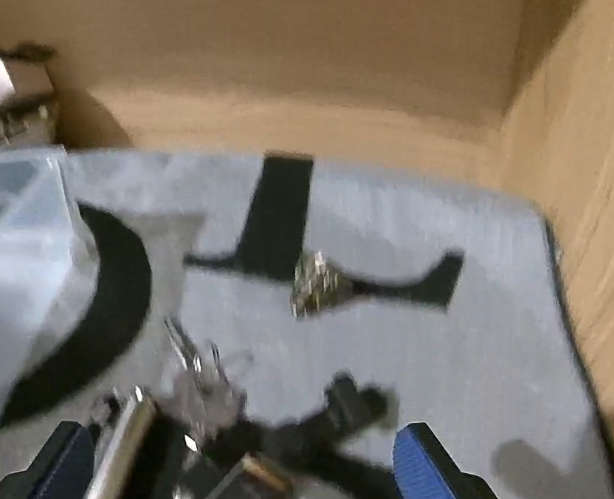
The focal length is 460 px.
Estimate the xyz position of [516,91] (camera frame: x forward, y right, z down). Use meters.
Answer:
(0.351, 0.184, -0.141)

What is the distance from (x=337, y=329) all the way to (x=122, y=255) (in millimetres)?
142

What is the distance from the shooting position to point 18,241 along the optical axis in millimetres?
193

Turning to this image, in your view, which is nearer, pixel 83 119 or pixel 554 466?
pixel 554 466

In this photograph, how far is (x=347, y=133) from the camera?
41.2 centimetres

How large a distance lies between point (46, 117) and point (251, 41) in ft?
0.64

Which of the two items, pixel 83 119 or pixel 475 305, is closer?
pixel 475 305

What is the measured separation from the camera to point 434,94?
38.2 cm

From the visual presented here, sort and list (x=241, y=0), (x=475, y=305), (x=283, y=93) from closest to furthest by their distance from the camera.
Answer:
(x=475, y=305) < (x=241, y=0) < (x=283, y=93)

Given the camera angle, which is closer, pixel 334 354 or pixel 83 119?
pixel 334 354

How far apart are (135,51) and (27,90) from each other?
0.343 feet

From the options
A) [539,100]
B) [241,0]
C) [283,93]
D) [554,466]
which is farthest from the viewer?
[283,93]

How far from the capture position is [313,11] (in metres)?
0.35

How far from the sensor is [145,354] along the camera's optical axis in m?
0.21

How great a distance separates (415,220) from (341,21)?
0.18 meters

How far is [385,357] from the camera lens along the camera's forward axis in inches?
8.87

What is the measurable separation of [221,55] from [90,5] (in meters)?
0.13

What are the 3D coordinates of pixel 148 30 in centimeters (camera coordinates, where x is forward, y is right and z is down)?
(35.8, -13.2, -20.1)

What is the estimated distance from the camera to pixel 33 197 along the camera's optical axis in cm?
20.2

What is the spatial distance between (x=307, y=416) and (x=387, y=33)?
0.31m

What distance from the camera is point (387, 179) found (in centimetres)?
34.0

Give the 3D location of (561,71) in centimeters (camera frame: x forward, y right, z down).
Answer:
(27.1, 18.4, -13.1)

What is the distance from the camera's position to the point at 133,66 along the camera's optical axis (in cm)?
37.8
